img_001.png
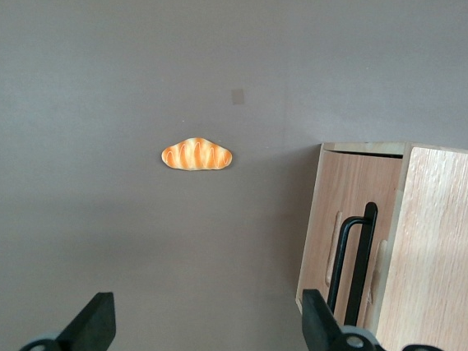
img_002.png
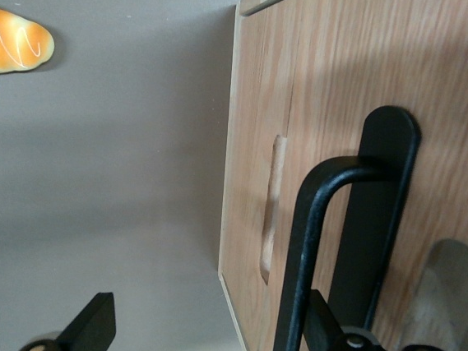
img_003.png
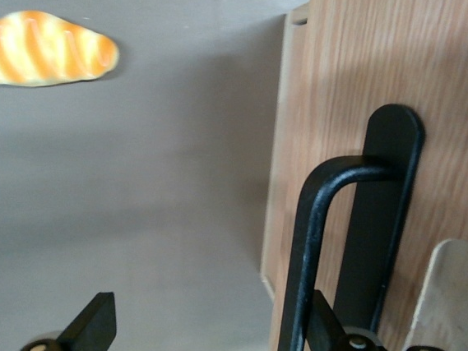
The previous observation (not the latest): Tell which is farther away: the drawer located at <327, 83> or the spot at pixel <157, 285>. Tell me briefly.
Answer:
The farther one is the spot at pixel <157, 285>.
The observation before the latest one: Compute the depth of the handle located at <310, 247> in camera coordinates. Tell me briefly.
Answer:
That's 12.6 centimeters.
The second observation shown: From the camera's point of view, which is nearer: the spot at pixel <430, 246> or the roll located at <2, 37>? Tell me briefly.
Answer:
Should be the spot at pixel <430, 246>.
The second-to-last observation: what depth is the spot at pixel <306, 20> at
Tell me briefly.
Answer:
Depth: 18.9 centimeters.
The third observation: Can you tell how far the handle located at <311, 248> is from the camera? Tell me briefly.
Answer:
Depth: 13.0 centimeters.
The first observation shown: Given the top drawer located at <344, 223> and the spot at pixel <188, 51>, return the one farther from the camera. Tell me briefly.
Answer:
The spot at pixel <188, 51>, I'd say.
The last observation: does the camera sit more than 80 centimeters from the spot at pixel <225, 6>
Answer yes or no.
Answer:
No
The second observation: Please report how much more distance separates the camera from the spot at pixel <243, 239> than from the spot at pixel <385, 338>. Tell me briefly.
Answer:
The spot at pixel <243, 239> is 19.4 centimeters farther back.
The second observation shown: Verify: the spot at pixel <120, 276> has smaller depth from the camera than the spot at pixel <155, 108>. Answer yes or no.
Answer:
No
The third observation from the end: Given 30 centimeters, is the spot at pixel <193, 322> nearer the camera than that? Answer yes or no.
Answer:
No
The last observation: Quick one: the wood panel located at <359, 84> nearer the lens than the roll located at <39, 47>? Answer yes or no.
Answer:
Yes
